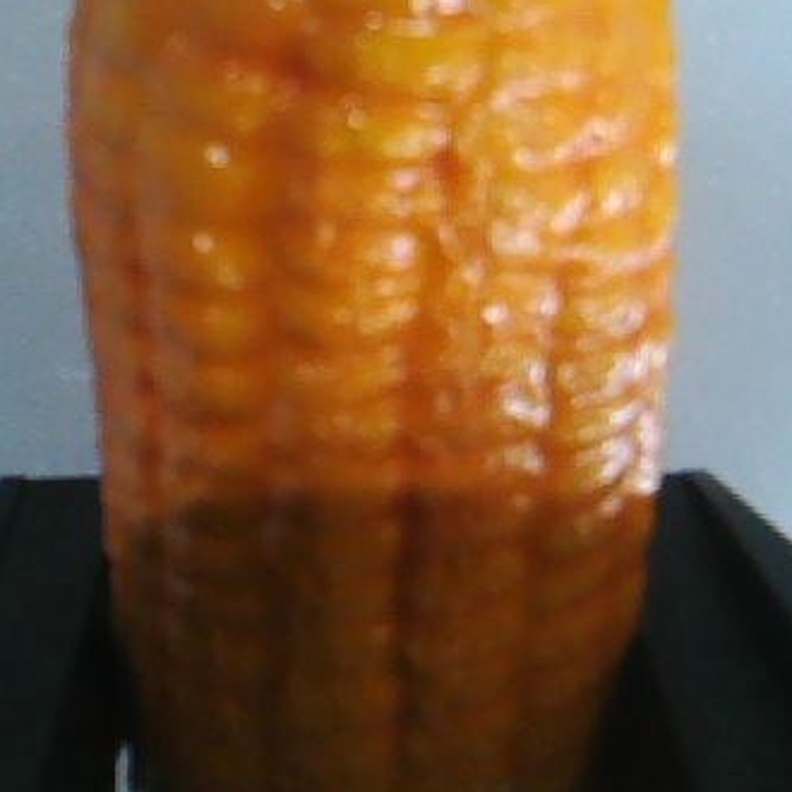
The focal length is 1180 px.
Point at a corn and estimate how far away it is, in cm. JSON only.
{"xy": [373, 118], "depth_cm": 7.5}
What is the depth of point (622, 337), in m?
0.083
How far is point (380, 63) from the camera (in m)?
0.074
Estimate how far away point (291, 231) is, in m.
0.076
